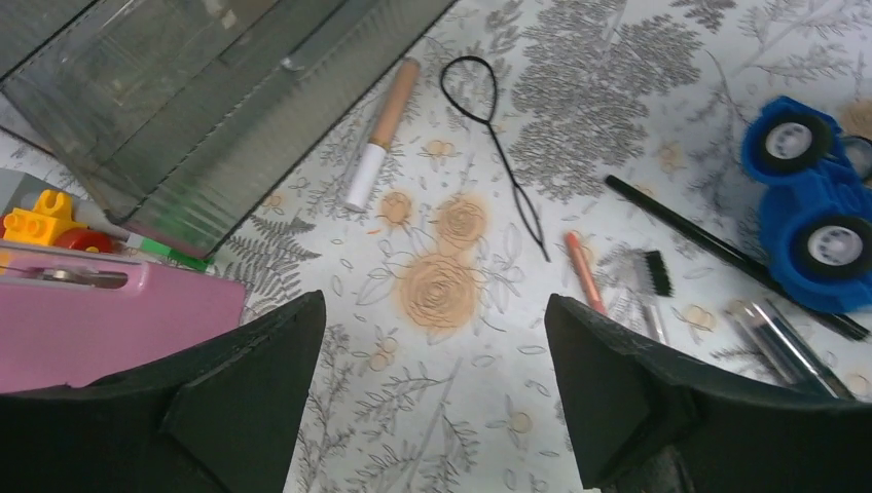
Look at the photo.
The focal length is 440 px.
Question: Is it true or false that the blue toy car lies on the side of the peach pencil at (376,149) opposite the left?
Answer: true

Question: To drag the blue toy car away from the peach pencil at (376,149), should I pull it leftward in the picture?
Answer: no

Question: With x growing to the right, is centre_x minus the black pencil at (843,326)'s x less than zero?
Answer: yes

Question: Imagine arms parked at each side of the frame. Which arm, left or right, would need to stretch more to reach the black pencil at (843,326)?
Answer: left

